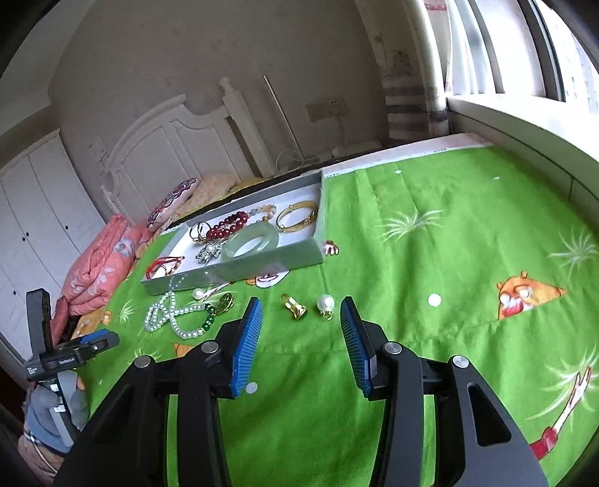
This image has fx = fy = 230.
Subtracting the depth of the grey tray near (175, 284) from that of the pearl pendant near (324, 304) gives -4 in.
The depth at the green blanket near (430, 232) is 7 in.
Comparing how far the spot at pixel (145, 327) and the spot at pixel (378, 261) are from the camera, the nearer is the spot at pixel (378, 261).
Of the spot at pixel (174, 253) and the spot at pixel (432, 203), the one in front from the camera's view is the spot at pixel (432, 203).
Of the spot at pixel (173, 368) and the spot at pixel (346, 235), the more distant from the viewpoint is the spot at pixel (346, 235).
